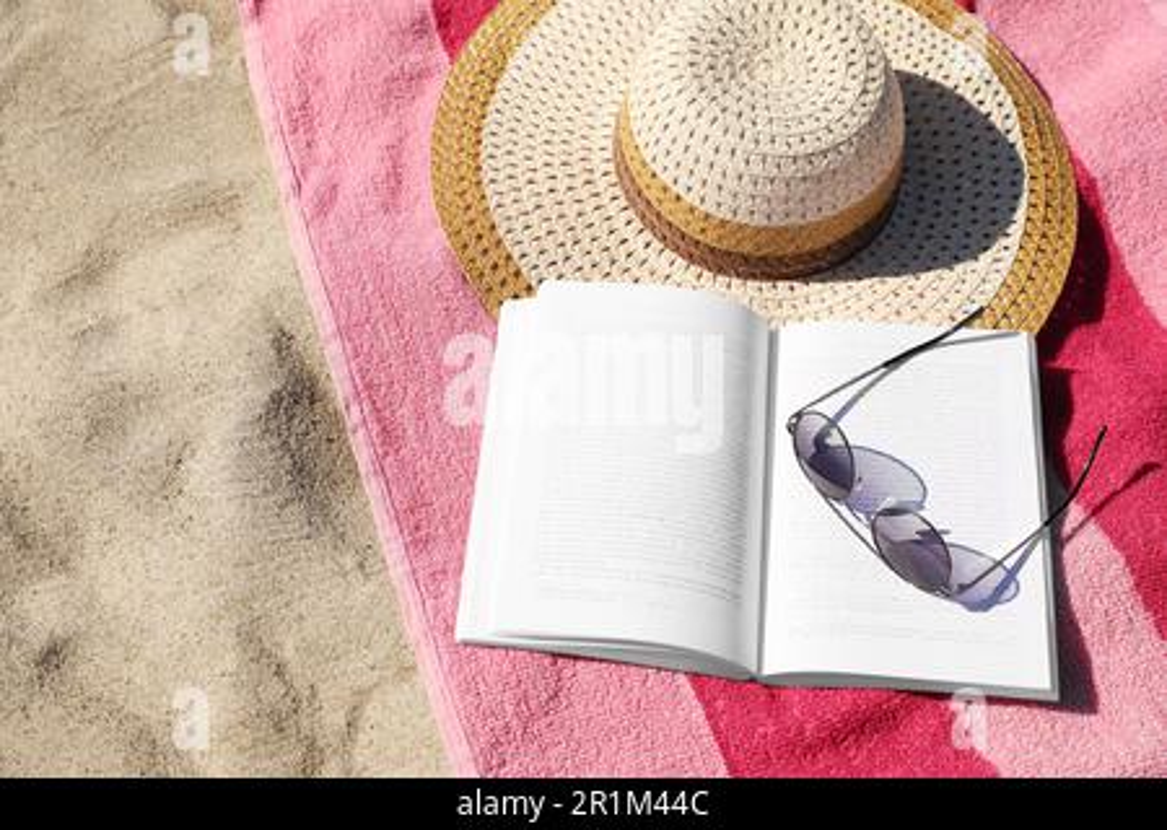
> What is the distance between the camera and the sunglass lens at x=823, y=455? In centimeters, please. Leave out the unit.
100.9
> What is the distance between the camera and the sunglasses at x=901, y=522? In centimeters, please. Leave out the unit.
99.7
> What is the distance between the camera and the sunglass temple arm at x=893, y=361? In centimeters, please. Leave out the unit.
102.6
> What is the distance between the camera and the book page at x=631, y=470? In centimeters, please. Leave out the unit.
99.3
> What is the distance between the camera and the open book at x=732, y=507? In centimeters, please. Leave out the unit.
98.9
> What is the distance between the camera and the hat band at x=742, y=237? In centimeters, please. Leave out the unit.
101.6
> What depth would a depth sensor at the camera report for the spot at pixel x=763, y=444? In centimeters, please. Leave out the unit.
101.4
